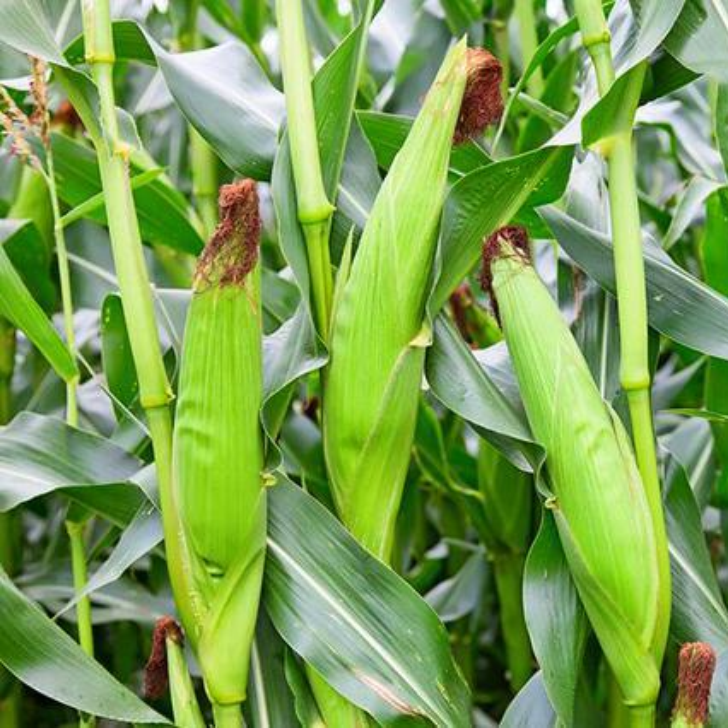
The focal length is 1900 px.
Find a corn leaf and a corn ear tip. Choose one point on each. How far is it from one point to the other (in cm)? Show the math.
Corn leaf: at (699, 311), depth ≈ 128.7 cm
Corn ear tip: at (233, 238), depth ≈ 112.3 cm
Offset across the image ≈ 29.1 cm
Depth offset = 128.7 - 112.3 = 16.4 cm
Distance = √(offset across the image² + depth offset²) = √(29.1² + 16.4²) = 33.4 cm
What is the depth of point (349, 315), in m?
1.167
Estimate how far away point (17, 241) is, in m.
1.605
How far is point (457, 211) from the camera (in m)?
1.212
